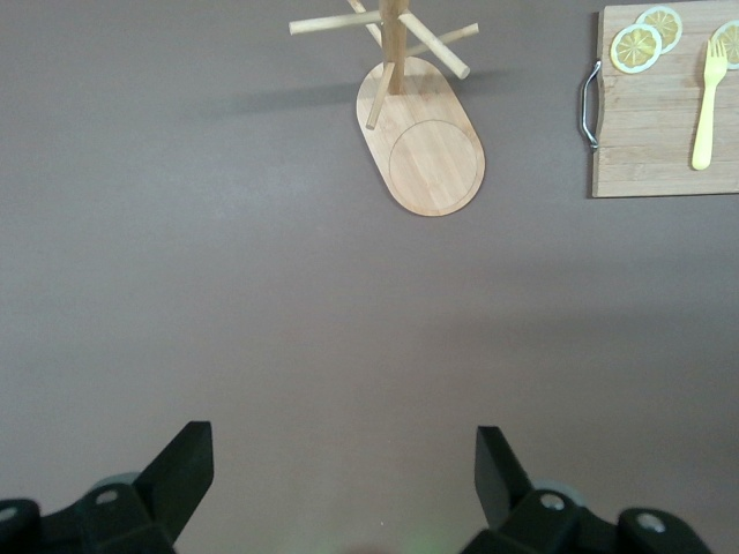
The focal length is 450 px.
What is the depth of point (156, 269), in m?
0.654
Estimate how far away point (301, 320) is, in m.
0.656
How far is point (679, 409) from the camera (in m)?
0.650
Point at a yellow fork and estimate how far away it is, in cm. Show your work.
Pixel: (717, 60)
Opposite edges: (701, 168), (719, 40)
Size in the image = √((719 − 701)² + (168 − 40)²) = 129 px
Actual size ≈ 15.6 cm
Distance from the camera = focal length × actual size ÷ size in the image = 450 × 15.6 ÷ 129 = 54.4 cm
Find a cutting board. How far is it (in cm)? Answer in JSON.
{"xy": [650, 109], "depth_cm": 57.8}
